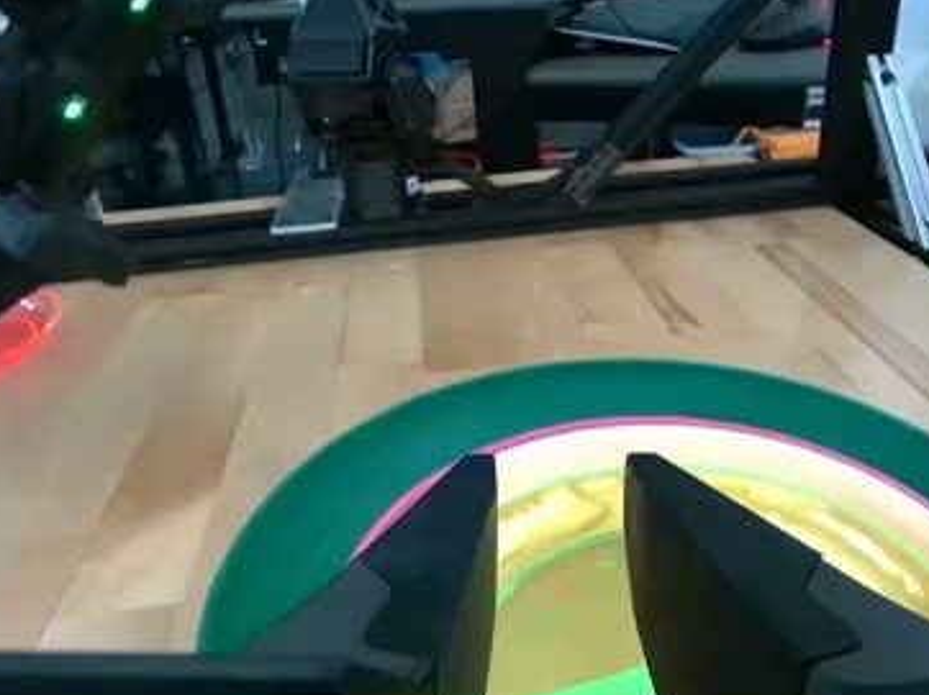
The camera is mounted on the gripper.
What's the approach distance from the fingertips to the green plate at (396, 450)?
A) 7.3 inches
B) 2.7 inches
C) 1.6 inches
D) 4.4 inches
A
Which way is the green plate, left or right of the gripper jaws?
A) right
B) left
B
